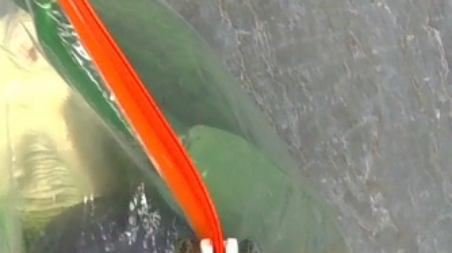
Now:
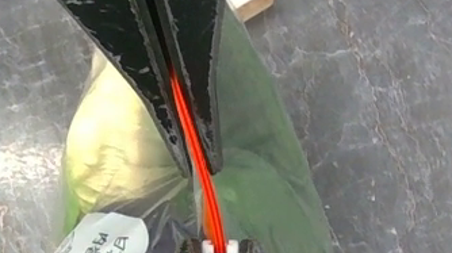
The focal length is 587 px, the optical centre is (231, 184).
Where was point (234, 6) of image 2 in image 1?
out of view
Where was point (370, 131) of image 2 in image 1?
[235, 79]
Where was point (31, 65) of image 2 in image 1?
out of view
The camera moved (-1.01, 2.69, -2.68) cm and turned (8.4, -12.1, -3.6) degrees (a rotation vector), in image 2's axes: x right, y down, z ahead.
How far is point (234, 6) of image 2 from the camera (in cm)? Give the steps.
In image 1: out of view, so can't triangulate
Depth by eye ≈ 38.4 cm
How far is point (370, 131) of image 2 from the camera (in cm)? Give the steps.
In image 1: (235, 79)
Lens distortion: small
Without the rotation = (235, 79) rotated by (-8.4, 12.1, 3.6) degrees = (364, 169)
Parallax in y = 169 - 131 = 38 px
Pixels from centre = 169 - 184 = -15 px
Depth = (focal length * move down - pixels from centre * move ahead) / parallax = (587 * 2.69 - (-15) * (-2.68)) / 38 = (1579.03 - 40.2) / 38 = 1538.83 / 38 = 40.5 cm
